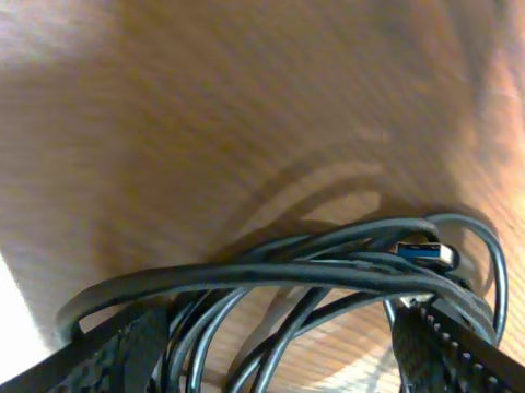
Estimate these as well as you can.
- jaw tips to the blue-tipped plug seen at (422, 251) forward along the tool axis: 3 centimetres.
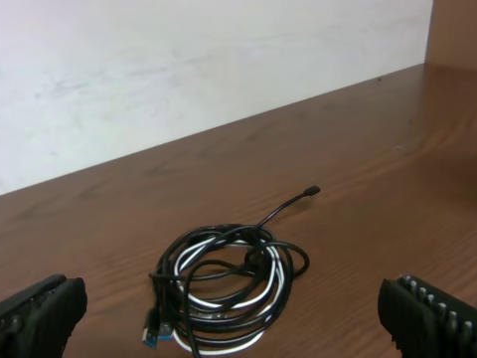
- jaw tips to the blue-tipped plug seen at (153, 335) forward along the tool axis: 12 centimetres.
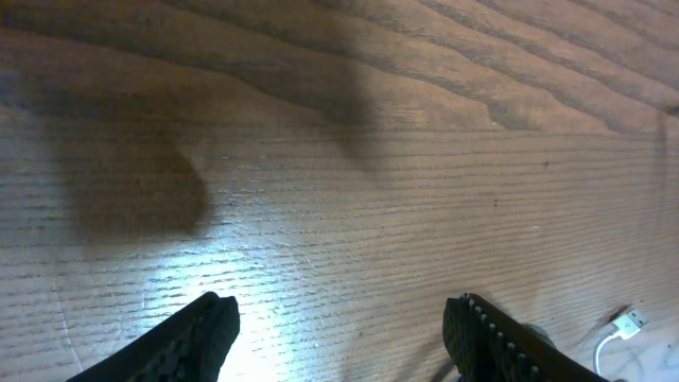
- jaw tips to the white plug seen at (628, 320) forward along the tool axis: 13 centimetres.
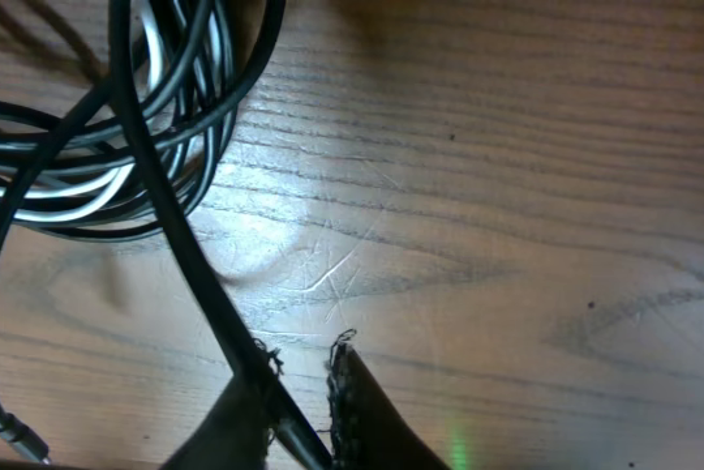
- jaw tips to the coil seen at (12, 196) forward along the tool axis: 5 centimetres.
